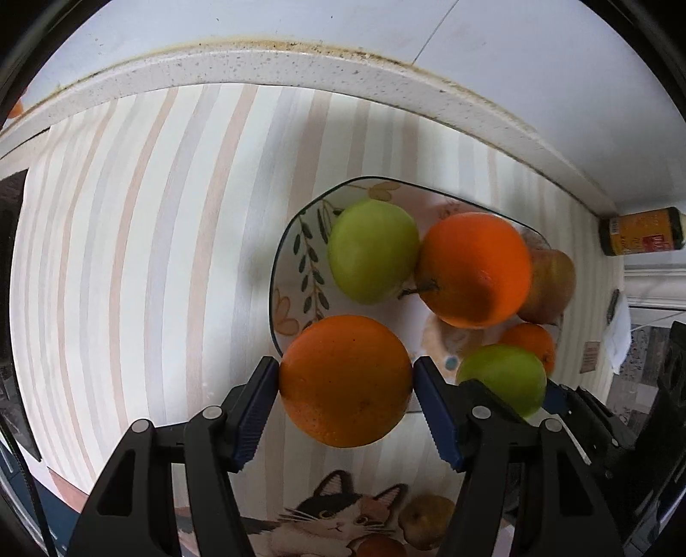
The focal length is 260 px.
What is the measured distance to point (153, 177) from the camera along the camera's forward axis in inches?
5.86

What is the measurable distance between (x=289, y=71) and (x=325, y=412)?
0.230 meters

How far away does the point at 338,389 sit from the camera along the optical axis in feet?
0.309

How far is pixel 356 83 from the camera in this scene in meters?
0.163

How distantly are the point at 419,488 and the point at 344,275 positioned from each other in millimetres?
225

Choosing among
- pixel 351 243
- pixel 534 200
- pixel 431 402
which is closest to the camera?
pixel 431 402

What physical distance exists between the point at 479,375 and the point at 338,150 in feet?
0.590

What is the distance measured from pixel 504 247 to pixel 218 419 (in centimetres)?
15.0

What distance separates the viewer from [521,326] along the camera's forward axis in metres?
0.173

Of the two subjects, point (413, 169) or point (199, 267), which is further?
point (413, 169)

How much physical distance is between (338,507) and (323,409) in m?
0.176

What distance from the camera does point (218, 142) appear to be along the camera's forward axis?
15.9 centimetres

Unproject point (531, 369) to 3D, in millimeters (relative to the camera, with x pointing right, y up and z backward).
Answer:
(111, -47, -122)

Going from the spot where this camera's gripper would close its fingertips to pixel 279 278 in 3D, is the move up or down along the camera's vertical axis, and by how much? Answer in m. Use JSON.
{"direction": "up", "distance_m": 0.042}

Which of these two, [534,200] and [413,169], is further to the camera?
[534,200]

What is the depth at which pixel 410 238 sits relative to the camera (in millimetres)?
130

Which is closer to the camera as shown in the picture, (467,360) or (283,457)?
(467,360)

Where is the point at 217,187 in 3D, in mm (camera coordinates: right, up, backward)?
(-90, 74, -161)

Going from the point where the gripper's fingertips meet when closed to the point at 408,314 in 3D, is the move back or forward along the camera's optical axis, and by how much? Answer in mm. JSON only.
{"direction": "forward", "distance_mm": 52}

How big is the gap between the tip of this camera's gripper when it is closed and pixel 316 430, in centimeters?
4.2

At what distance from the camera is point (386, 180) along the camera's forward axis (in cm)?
15.8

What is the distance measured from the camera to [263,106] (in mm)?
164

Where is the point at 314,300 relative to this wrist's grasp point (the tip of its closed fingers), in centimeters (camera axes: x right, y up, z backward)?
(-1.9, 2.8, -3.4)

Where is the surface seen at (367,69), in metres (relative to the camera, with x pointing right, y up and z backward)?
(0.017, 0.168, -0.145)

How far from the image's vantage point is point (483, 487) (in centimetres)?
4.1

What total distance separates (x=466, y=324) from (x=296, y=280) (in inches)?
4.13

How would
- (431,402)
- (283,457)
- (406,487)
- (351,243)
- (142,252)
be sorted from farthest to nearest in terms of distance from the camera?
1. (406,487)
2. (283,457)
3. (142,252)
4. (351,243)
5. (431,402)
